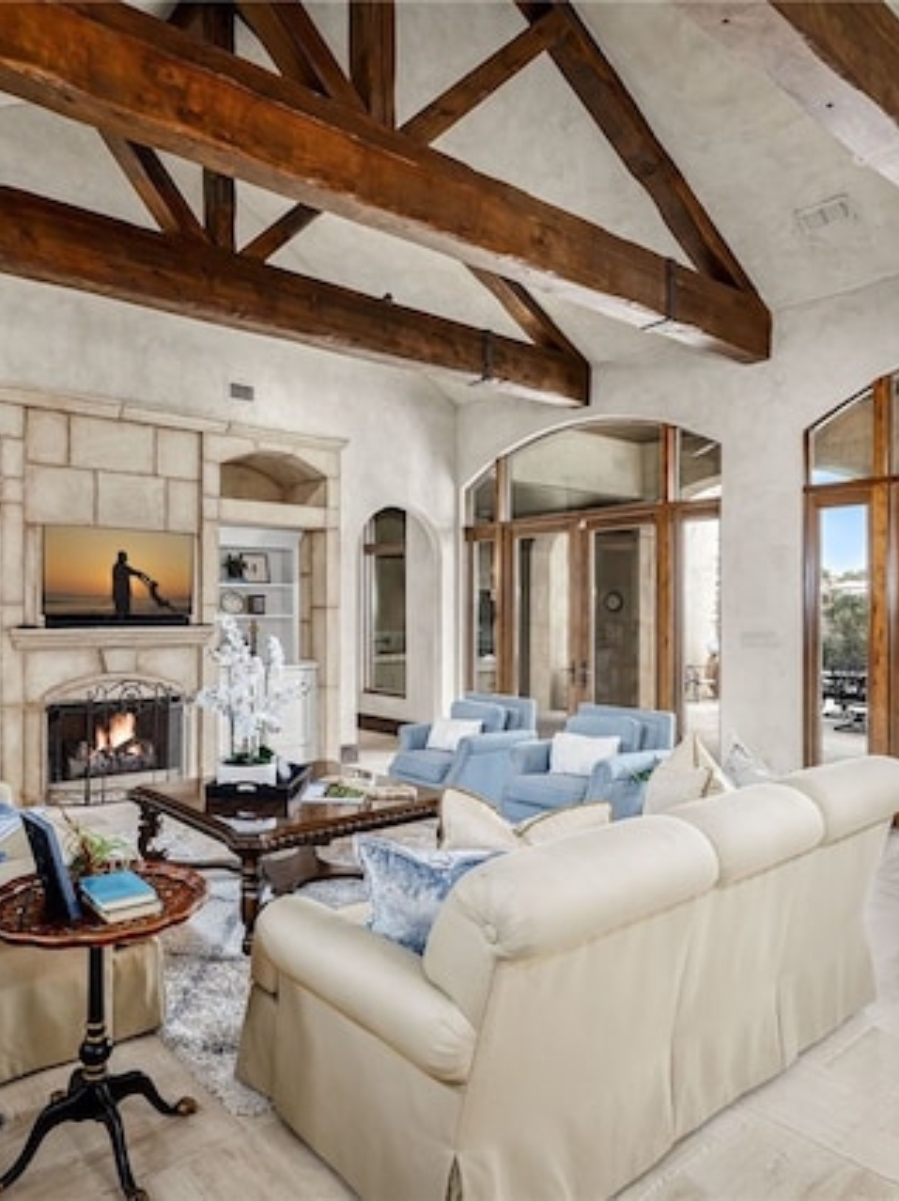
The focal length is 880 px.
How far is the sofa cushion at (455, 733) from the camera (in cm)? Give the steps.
Opposite edges: (430, 729), (481, 733)
Real size ≈ 34.7 cm
Apparent size = √((481 − 430)² + (733 − 729)²) = 51 px
Distance from the camera = focal length × real size ÷ apparent size = 880 × 34.7 ÷ 51 = 598.7 cm
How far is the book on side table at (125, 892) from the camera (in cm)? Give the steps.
Opposite edges: (82, 903), (155, 888)
Real size ≈ 18.9 cm
Apparent size = √((155 − 82)² + (903 − 888)²) = 75 px
Distance from the camera = focal length × real size ÷ apparent size = 880 × 18.9 ÷ 75 = 221.8 cm
